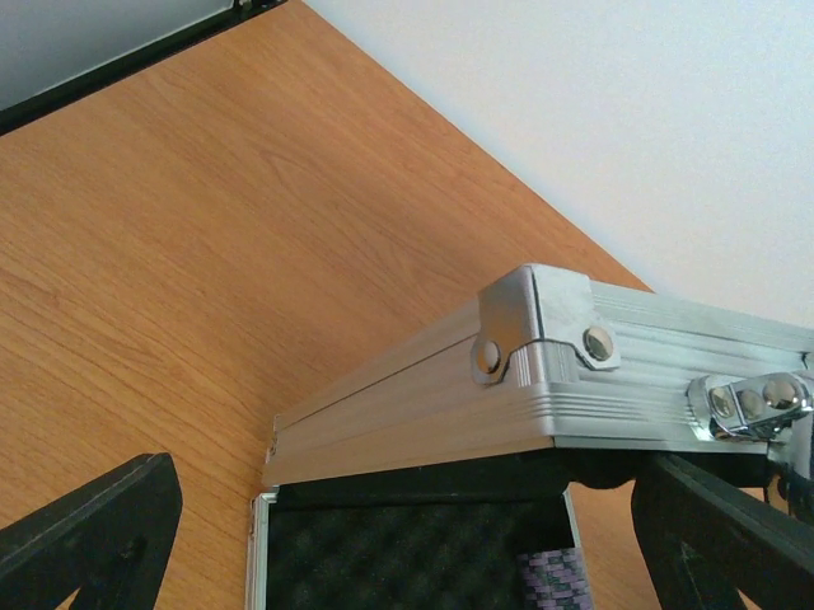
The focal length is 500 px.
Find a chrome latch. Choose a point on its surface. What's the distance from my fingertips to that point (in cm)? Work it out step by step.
Where the fingertips would meet: pixel (406, 486), depth: about 9.5 cm
Chrome latch: pixel (735, 409), depth: about 9.1 cm
Ahead = object depth - fingertip depth = 9.1 - 9.5 = -0.4 cm
Right of the fingertips: about 6.1 cm
Down from the fingertips: about -1.5 cm
Distance = sqrt(ahead^2 + right^2 + down^2) = sqrt((-0.4)^2 + 6.1^2 + (-1.5)^2) = 6.3 cm
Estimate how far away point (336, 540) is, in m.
0.262
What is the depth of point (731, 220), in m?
0.470
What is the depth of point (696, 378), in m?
0.098
